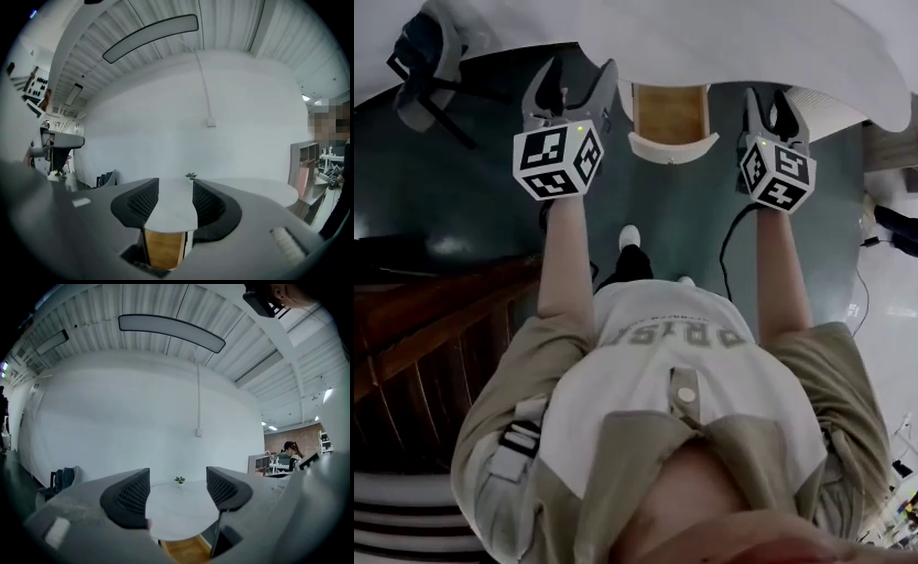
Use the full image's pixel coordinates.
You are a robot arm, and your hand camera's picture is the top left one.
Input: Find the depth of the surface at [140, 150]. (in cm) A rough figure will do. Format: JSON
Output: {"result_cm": 94}
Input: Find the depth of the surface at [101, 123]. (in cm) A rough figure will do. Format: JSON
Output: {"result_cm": 123}
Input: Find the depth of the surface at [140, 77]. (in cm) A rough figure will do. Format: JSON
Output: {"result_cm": 108}
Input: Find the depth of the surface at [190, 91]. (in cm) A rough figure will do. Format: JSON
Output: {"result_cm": 86}
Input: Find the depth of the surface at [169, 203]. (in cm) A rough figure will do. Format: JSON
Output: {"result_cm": 52}
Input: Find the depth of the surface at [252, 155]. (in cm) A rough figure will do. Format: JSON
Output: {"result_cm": 65}
